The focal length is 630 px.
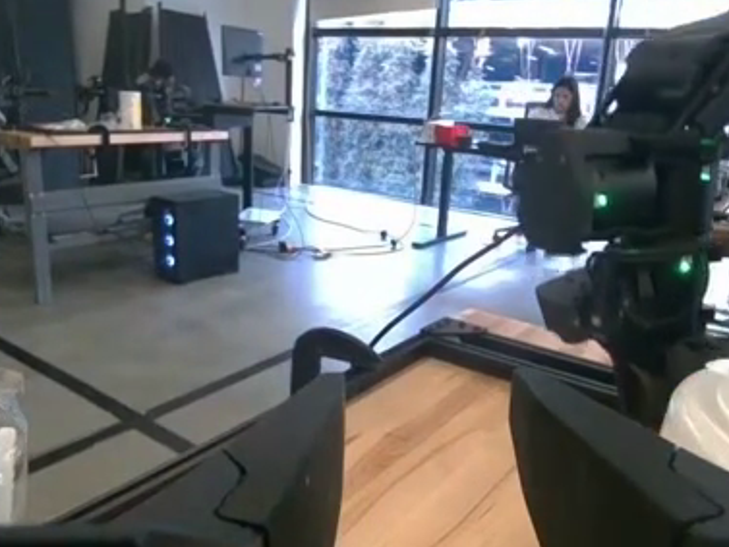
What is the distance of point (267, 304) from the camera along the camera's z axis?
3.363m

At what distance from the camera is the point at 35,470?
1.880 meters

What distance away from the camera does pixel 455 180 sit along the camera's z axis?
4.819 meters

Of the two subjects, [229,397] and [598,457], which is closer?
[598,457]

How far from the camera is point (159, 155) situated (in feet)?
11.923

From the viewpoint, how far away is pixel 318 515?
0.256 ft

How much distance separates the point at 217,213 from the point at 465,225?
1983 millimetres

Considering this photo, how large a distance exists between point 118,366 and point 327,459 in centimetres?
272.8

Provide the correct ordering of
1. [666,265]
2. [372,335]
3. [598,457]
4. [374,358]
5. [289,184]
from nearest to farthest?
[598,457], [666,265], [374,358], [372,335], [289,184]

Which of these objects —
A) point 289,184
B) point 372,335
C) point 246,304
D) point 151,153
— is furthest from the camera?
point 289,184

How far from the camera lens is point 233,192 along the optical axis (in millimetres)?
3721

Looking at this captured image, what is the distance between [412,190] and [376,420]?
4766 millimetres

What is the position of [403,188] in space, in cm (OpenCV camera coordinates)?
(32.8, -71.6, 530.2)

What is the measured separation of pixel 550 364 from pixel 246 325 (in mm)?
2518

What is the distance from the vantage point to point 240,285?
367.3cm

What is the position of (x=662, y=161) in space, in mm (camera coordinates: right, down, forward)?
(183, -69, 381)

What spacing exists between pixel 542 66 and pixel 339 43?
1801 millimetres

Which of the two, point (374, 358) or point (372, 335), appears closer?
point (374, 358)

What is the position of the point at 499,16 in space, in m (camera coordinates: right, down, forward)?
(0.995, -1.888, 4.597)

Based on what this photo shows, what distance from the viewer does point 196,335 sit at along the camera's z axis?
9.663ft

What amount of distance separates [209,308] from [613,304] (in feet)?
10.051

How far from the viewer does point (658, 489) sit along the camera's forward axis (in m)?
0.063
